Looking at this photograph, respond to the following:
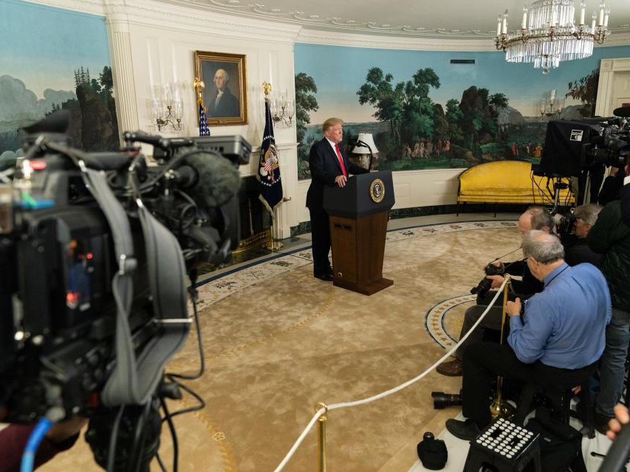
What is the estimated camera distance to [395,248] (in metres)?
7.24

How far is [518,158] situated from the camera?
9.89 metres

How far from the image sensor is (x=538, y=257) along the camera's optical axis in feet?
8.99

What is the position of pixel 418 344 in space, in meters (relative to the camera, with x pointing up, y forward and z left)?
(-0.97, 4.22, -0.93)

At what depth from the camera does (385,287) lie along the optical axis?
5.53m

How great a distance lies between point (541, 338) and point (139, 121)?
4877mm

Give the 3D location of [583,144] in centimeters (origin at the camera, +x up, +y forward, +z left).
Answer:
(66, 339, -194)

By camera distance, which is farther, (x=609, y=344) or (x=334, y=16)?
(x=334, y=16)

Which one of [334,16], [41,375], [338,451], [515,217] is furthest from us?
[515,217]

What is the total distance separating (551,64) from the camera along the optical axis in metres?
6.14

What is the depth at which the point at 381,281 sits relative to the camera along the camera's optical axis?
5657 millimetres

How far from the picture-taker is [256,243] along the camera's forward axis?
24.3 feet

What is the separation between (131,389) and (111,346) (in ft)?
0.35

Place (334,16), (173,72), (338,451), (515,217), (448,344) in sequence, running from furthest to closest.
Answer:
(515,217) → (334,16) → (173,72) → (448,344) → (338,451)

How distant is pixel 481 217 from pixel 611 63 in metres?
3.69

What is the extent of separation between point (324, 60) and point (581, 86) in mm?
5126

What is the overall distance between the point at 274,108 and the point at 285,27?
1219 millimetres

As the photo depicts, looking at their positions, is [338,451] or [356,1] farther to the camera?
[356,1]

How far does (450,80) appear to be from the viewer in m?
9.64

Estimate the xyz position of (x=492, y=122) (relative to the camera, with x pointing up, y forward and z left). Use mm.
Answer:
(2383, 9859, -3743)

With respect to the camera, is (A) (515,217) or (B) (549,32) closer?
(B) (549,32)

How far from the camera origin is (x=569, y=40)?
501 centimetres

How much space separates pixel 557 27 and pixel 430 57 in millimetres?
4779
